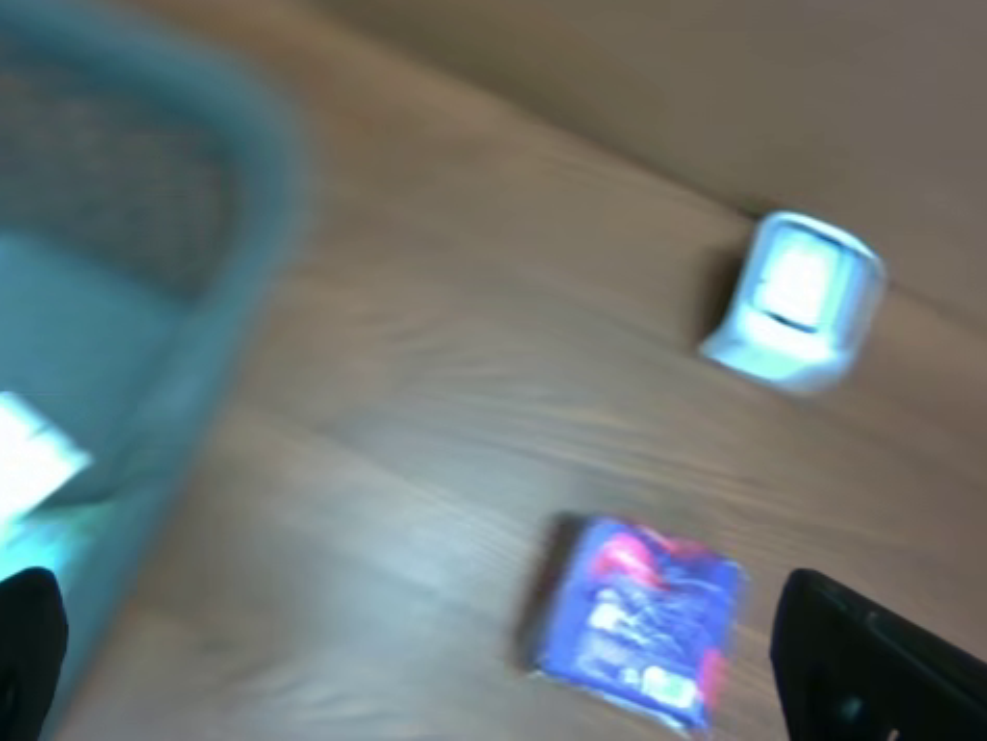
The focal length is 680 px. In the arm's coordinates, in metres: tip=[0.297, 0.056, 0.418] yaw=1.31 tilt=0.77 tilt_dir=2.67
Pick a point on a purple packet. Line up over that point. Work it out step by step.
Purple packet: pixel (642, 608)
Where the gripper would land: (285, 578)
Error right in the picture ≈ 0.250 m
Error up in the picture ≈ -0.019 m
Picture right, in the arm's axes = (cos(yaw), sin(yaw)) = (cos(1.31), sin(1.31)) = (0.258, 0.966)
Picture up, in the arm's axes = (-sin(yaw), cos(yaw)) = (-0.966, 0.258)
Move = error right * picture right + error up * picture up = 0.250 * (0.258, 0.966) + (-0.019) * (-0.966, 0.258) = (0.083, 0.237) m
Goal = tip + move = (0.297, 0.056) + (0.083, 0.237) = (0.380, 0.293) m
Distance to move = sqrt(0.083^2 + 0.237^2) = 0.251 m
Already lined up (within 0.02 m)? 0.251 >= 0.02, so no
